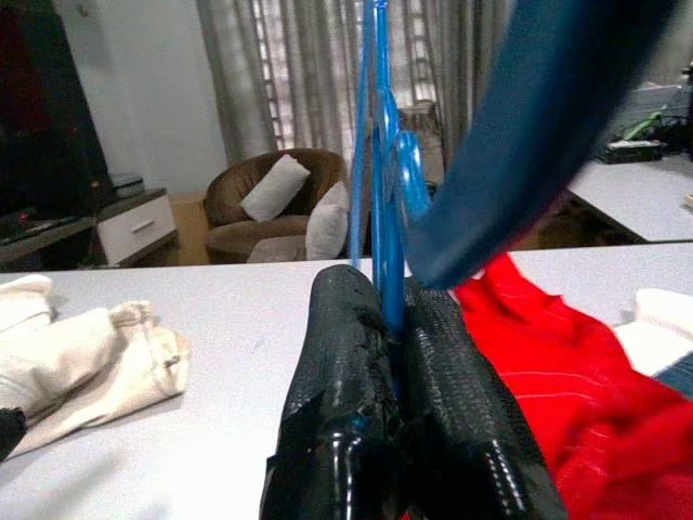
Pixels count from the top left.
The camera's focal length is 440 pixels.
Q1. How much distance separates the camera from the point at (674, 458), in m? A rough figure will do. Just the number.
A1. 0.17

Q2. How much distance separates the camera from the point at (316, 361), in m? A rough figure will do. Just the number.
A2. 0.06

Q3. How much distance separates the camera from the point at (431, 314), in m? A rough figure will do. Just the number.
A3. 0.08

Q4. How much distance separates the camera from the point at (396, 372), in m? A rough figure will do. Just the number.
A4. 0.07

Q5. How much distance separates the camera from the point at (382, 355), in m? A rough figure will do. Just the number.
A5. 0.06

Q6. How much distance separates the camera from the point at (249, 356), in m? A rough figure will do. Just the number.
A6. 0.49

